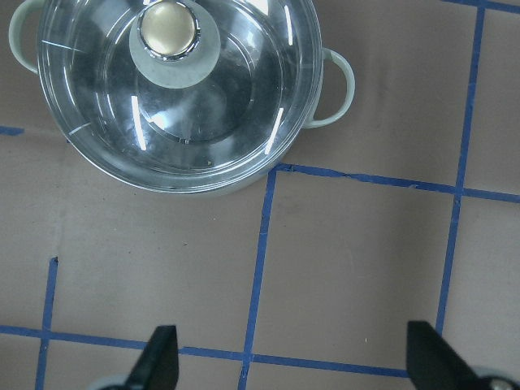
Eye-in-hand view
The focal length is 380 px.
the lid at (183,97) side-to-side offset relative to the gripper (millimeters; positive means right) = -99
the lid at (183,97) vertical alignment error from the gripper axis, hand camera (millimeters; use signs: + is down) = -136
remaining stroke from fingertips to the lid at (183,97) (millimeters) = 273
